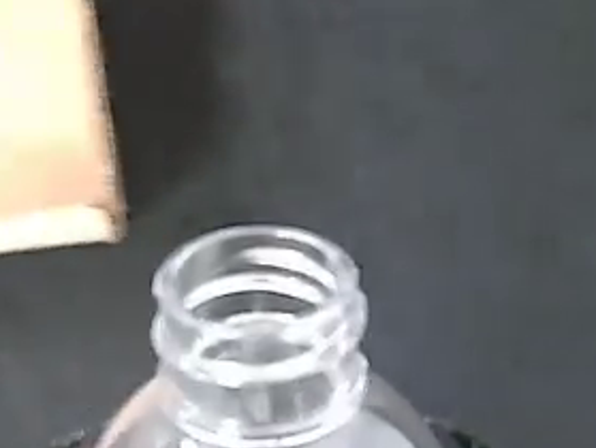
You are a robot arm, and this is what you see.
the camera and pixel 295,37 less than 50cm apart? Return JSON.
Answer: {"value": true}
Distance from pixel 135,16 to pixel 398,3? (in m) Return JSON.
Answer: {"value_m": 0.070}
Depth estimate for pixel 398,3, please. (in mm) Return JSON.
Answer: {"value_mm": 269}
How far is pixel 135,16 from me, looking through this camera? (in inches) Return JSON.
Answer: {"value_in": 10.3}
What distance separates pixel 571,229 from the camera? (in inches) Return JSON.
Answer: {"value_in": 11.0}
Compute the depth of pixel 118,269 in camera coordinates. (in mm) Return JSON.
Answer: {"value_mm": 268}
